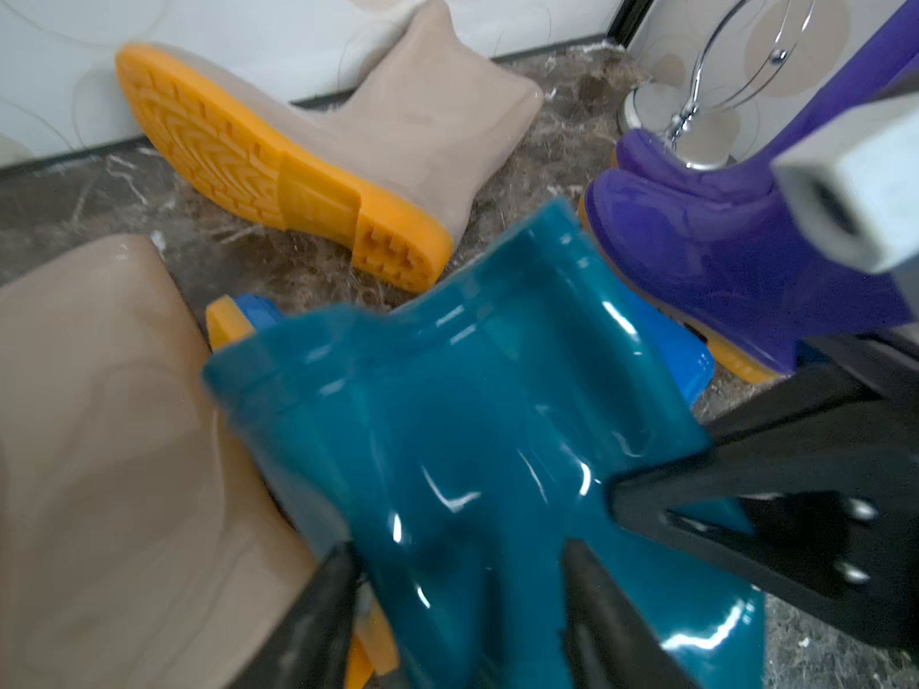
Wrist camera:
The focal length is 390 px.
Prompt: The purple rain boot seen at (723, 263) lands on which side, left or right, if the image is flipped side-to-side? Return JSON.
Response: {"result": "left"}

Prompt: Shove the purple rain boot seen at (723, 263) toward the beige boot seen at (367, 176): does it go left or right in this picture? Return JSON.
Response: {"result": "left"}

